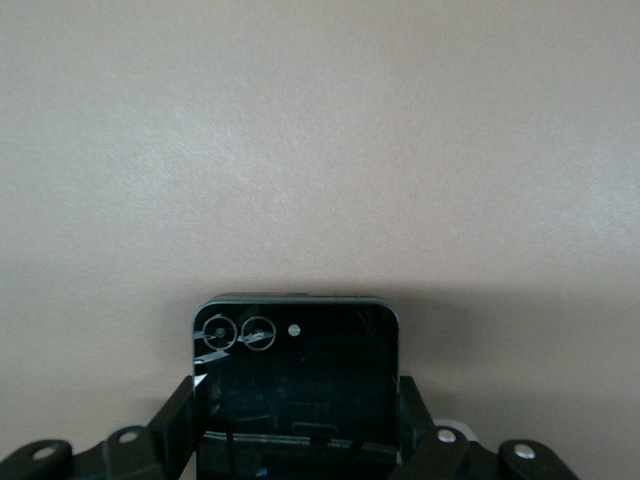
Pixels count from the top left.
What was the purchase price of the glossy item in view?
The purchase price cannot be determined from the photo.
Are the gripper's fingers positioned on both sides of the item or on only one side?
The fingers are positioned on both sides of the item.
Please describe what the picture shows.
A dark, glossy device resembling a smartphone, with two circular camera lenses, is positioned between two black gripper fingers against a plain beige surface.
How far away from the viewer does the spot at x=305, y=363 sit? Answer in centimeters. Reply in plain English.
The spot at x=305, y=363 lies at roughly 12.8 cm from the camera.
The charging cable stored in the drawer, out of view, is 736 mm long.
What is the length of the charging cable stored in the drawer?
The charging cable is 736 mm long.
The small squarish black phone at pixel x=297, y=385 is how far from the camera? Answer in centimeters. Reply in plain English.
The distance between the lens and the small squarish black phone at pixel x=297, y=385 is 12.8 cm.
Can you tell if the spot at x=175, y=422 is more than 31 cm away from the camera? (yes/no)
no
